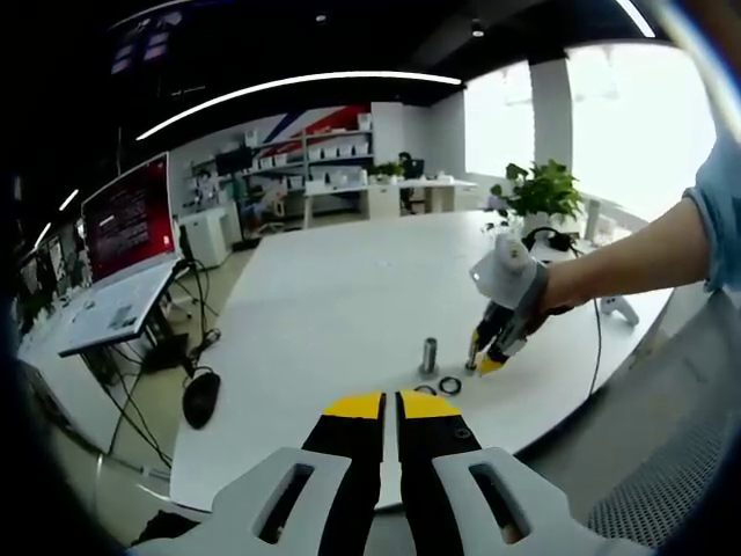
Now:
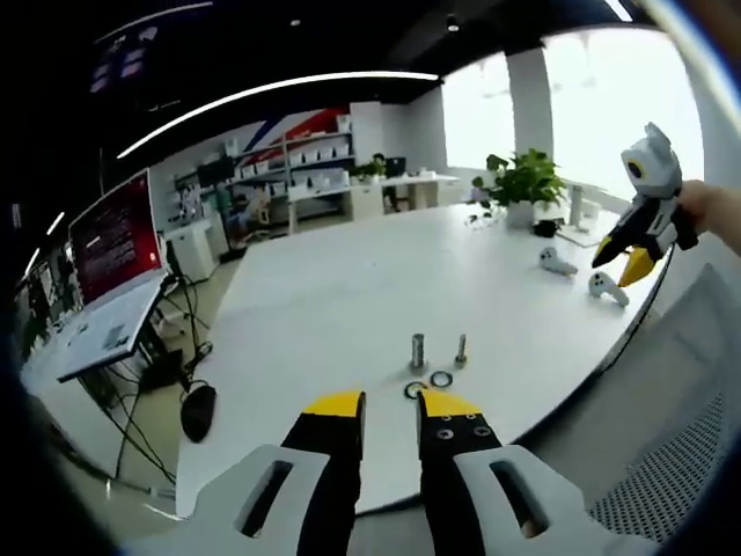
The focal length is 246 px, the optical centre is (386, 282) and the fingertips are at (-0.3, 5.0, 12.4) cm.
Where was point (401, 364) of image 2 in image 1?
[411, 367]
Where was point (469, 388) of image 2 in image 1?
[476, 397]
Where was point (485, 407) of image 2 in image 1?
[488, 416]
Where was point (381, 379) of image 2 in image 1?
[390, 380]
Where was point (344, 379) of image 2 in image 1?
[353, 378]
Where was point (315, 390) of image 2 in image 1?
[326, 389]
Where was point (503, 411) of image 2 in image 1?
[508, 423]
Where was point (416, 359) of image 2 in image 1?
[427, 363]
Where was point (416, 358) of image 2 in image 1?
[427, 362]
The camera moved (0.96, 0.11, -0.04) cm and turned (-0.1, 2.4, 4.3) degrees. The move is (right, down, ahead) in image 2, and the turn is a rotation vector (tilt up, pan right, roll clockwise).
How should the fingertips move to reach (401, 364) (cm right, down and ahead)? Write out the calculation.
Match in image 1: (411, 367)
Lens distortion: small
With the camera's turn undone = (411, 367) rotated by (0.1, -2.4, -4.3) degrees = (407, 364)
Disparity in x = 407 − 401 = 6 px, too small to triangulate
Depth by eye ≈ 37.7 cm
Right of the camera ≈ 2.4 cm
Down from the camera ≈ 13.0 cm
From the fingertips = (right, down, depth) − fingertips = (2.4, 13.0, 37.7) − (-0.3, 5.0, 12.4) = (2.7, 8.0, 25.3) cm
Would closing now pinch that exact spot? no
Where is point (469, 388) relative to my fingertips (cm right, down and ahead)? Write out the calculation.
Match in image 1: (476, 397)
Lens distortion: too large to triangulate
Depth by eye ≈ 31.7 cm
Right of the camera ≈ 12.0 cm
Down from the camera ≈ 15.3 cm
From the fingertips = (right, down, depth) − fingertips = (12.0, 15.3, 31.7) − (-0.3, 5.0, 12.4) = (12.3, 10.3, 19.3) cm
Would closing now pinch that exact spot? no
